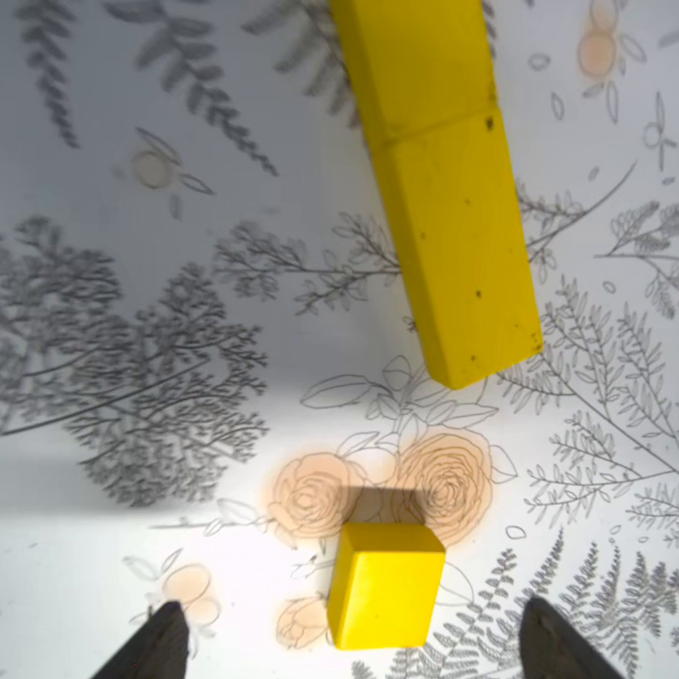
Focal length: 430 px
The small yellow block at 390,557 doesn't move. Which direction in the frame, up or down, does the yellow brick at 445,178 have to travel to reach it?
down
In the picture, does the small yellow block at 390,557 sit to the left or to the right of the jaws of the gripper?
right
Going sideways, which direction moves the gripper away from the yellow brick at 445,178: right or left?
left
